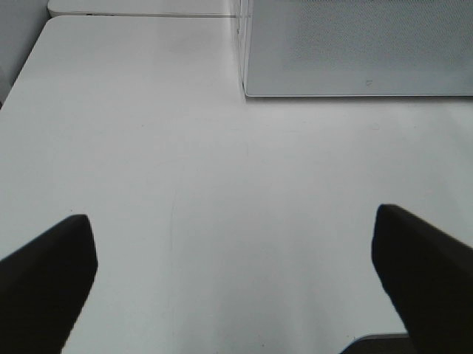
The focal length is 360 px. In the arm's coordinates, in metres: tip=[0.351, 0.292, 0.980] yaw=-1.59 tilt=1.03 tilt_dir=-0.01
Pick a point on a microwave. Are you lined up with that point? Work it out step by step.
Microwave: pixel (355, 52)
Going straight down, the gripper lands: below the image
Error right in the image ≈ 0.159 m
Error up in the image ≈ 0.359 m
Image right, in the arm's axes = (cos(yaw), sin(yaw)) = (cos(-1.59), sin(-1.59)) = (-0.019, -1.000)
Image up, in the arm's axes = (-sin(yaw), cos(yaw)) = (1.000, -0.019)
Move = error right * image right + error up * image up = 0.159 * (-0.019, -1.000) + 0.359 * (1.000, -0.019) = (0.356, -0.166) m
Target = tip + move = (0.351, 0.292) + (0.356, -0.166) = (0.707, 0.126) m
Distance to move = sqrt(0.356^2 + (-0.166)^2) = 0.393 m
Lined up (within 0.02 m)? 0.393 >= 0.02, so no
